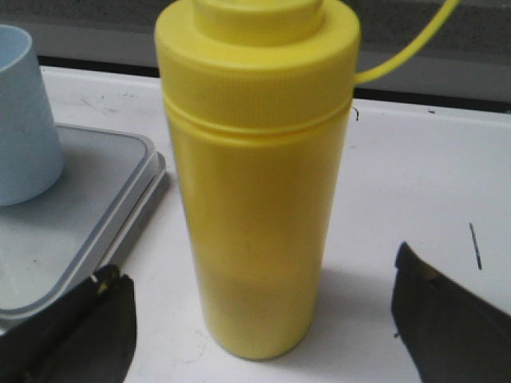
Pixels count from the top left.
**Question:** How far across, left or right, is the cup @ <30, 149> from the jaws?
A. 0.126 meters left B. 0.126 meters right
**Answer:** A. 0.126 meters left

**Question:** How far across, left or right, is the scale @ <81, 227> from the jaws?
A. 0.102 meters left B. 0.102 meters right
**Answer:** A. 0.102 meters left

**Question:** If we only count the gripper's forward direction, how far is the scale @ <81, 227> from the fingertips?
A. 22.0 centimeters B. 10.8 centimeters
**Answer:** B. 10.8 centimeters

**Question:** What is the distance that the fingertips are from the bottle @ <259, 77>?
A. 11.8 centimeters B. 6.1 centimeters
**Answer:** B. 6.1 centimeters

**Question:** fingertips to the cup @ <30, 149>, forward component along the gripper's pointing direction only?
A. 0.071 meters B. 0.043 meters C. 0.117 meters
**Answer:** C. 0.117 meters

